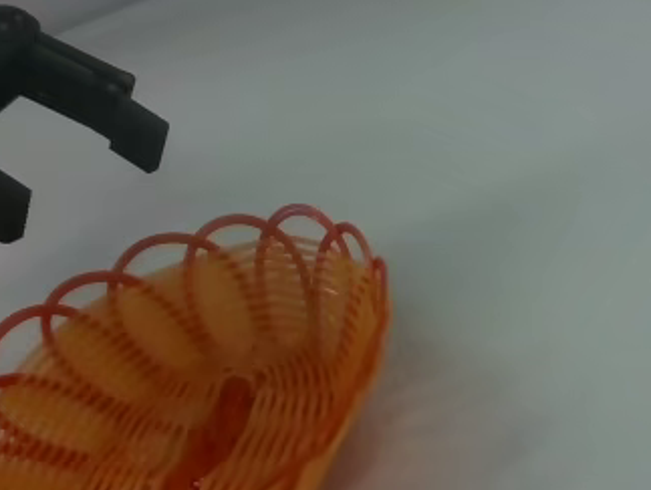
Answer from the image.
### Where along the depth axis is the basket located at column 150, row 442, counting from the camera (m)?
Roughly 0.409 m.

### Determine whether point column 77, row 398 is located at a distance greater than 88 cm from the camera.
No.

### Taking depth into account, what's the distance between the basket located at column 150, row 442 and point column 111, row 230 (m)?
Roughly 0.184 m.

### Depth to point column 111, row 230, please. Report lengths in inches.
Roughly 22.6 in.

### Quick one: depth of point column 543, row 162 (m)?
Roughly 0.520 m.

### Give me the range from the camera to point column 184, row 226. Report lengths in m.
Roughly 0.558 m.

